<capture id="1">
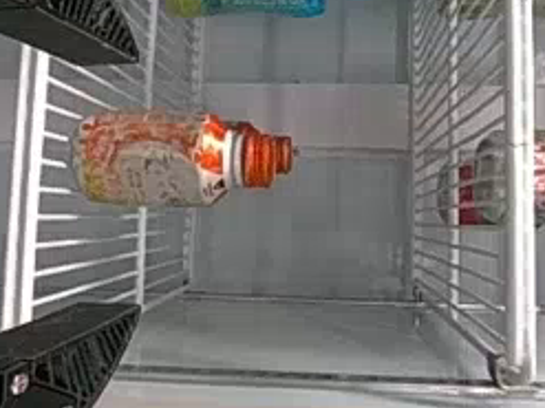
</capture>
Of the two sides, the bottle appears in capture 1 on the left.
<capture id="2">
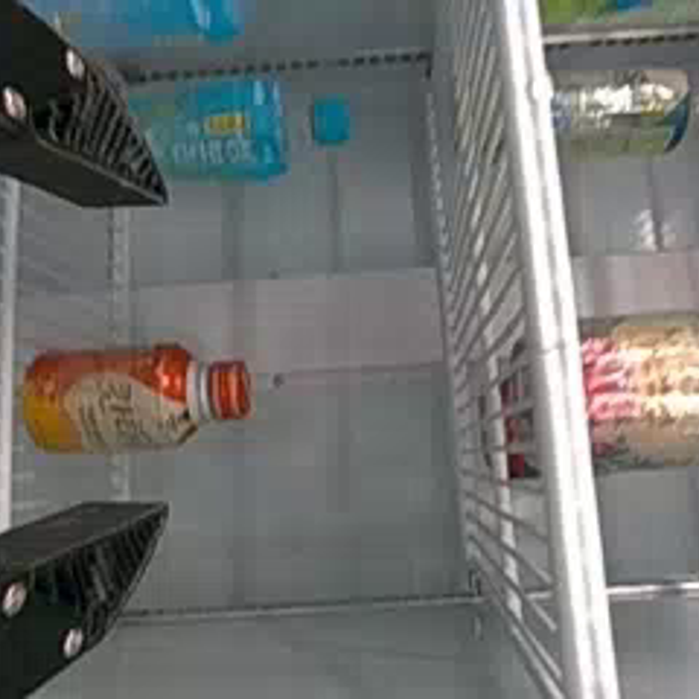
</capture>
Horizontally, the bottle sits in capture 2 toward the left.
